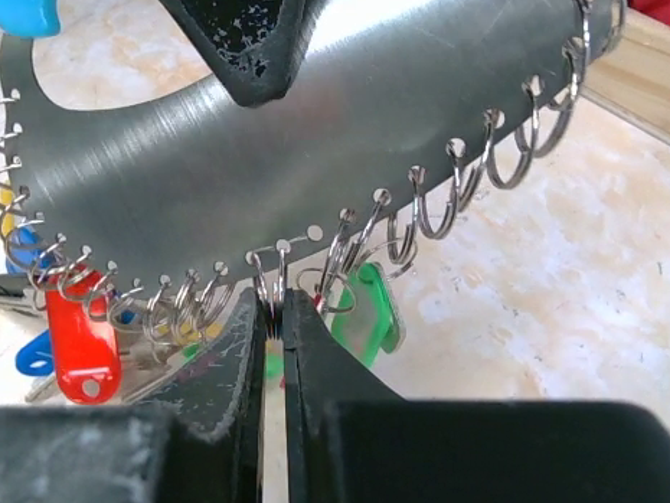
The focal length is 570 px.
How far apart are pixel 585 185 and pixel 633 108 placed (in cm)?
7.3

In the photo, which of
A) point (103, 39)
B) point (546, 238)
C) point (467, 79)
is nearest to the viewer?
point (467, 79)

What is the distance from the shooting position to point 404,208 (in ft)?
0.437

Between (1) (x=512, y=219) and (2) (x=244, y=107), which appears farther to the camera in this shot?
(1) (x=512, y=219)

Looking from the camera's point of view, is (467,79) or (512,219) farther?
(512,219)

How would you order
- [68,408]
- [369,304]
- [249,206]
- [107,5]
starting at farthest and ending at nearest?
[107,5] > [369,304] > [249,206] > [68,408]

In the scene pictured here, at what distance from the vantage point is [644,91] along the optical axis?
332 mm

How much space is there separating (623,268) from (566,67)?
19.5cm

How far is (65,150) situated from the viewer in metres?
0.144

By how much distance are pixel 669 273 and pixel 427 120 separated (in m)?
0.216

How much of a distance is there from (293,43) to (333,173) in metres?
0.031

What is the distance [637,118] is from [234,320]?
0.318 meters

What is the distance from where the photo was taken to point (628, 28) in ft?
1.047

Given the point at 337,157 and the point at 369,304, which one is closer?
the point at 337,157

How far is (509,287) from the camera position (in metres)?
0.262

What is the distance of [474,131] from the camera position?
0.121 metres

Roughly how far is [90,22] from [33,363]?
233 millimetres

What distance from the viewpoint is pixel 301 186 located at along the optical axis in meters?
0.134

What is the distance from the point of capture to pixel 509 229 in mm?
283

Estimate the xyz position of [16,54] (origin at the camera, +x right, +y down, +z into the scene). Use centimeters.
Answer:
(-8.5, -5.3, 14.2)

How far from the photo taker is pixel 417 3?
114 millimetres

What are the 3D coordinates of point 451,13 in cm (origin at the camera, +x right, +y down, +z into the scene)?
(2.3, -4.8, 11.3)

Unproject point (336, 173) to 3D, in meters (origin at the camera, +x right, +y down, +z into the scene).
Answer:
(0.000, -0.018, 0.131)
